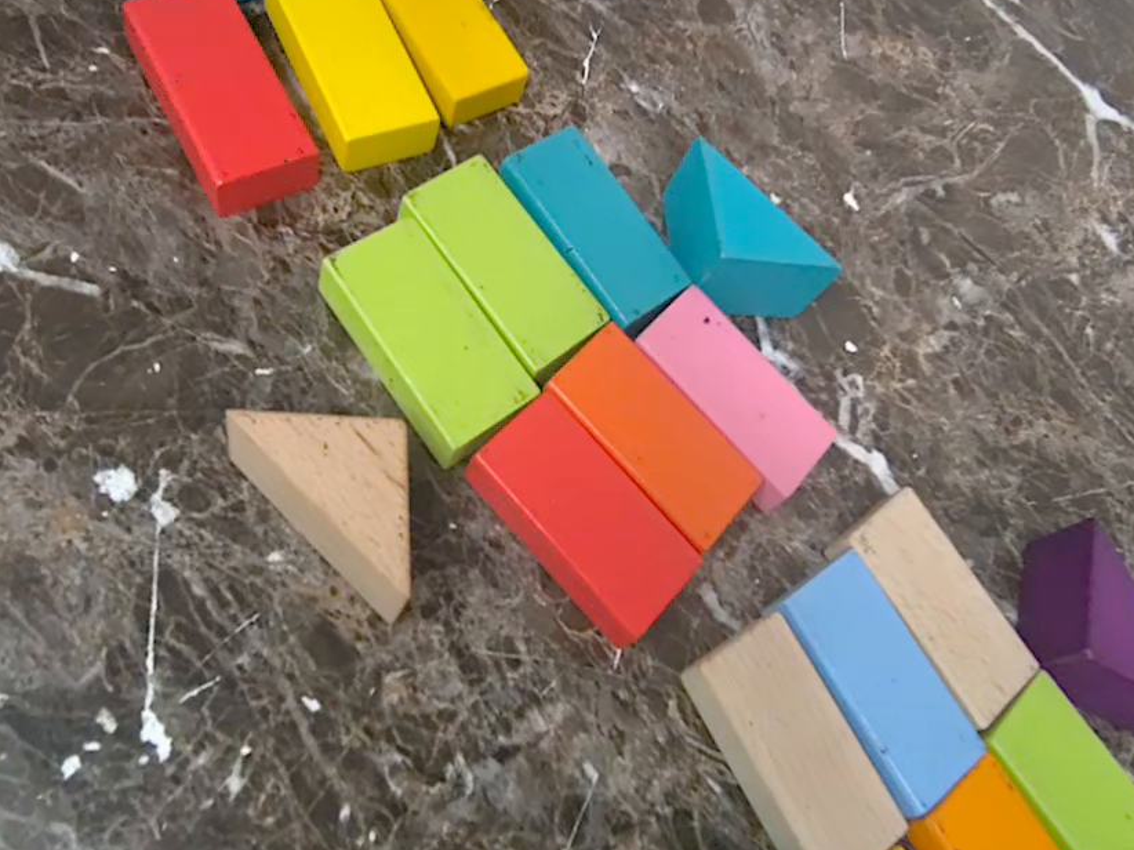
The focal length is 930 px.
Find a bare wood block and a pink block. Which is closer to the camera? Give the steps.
Bare wood block: pixel (774, 718), depth ≈ 23.5 cm
Pink block: pixel (691, 338), depth ≈ 27.0 cm
Compare the depths: 23.5 < 27.0
Closer: bare wood block
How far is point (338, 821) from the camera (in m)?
0.210
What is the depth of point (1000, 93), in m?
0.378
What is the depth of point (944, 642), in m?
0.257
